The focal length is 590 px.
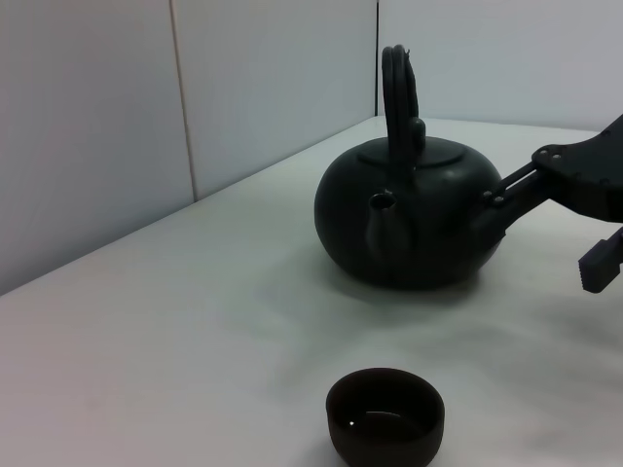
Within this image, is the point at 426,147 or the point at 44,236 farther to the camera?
the point at 44,236

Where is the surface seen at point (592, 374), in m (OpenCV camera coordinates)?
(0.150, 0.073, 0.314)

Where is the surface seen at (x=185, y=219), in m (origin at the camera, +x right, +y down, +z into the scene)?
(-0.109, -0.015, 0.541)

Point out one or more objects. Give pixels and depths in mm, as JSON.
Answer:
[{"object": "teacup", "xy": [384, 416], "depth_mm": 280}, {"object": "teapot", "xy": [409, 208], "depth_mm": 350}]

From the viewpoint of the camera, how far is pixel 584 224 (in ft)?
1.599

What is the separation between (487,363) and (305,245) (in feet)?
0.629

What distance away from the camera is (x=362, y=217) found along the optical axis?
0.370 metres

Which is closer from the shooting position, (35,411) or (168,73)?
(35,411)

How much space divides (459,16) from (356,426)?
63.7 centimetres

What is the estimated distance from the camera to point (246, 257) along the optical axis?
46.2 cm

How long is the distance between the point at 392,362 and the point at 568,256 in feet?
0.611

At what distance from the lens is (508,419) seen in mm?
286

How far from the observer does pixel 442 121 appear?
829 mm

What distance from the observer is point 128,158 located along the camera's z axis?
0.503m

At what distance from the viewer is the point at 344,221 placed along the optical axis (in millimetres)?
380

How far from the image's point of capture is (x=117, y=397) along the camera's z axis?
31.6cm

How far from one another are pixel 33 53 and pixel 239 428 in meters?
0.297

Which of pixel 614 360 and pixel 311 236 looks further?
pixel 311 236
